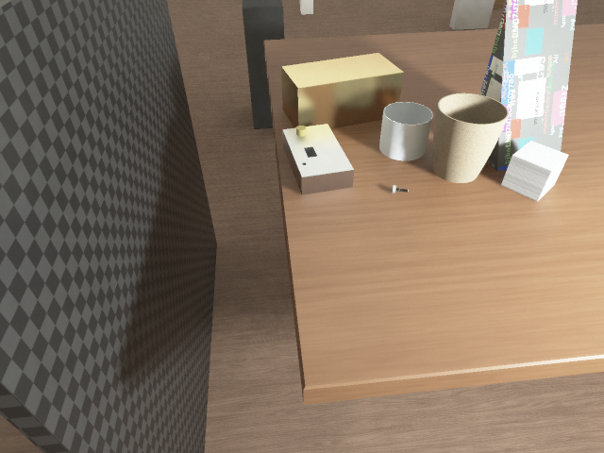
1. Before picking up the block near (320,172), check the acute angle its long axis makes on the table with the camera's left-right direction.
77 degrees.
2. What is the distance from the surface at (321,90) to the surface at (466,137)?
9 in.
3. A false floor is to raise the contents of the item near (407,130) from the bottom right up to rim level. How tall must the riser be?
2 in.
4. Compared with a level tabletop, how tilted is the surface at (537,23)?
68 degrees.
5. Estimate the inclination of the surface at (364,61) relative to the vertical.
90 degrees.
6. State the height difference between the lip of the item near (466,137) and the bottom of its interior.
3 in.
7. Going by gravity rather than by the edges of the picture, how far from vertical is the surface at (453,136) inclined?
4 degrees.
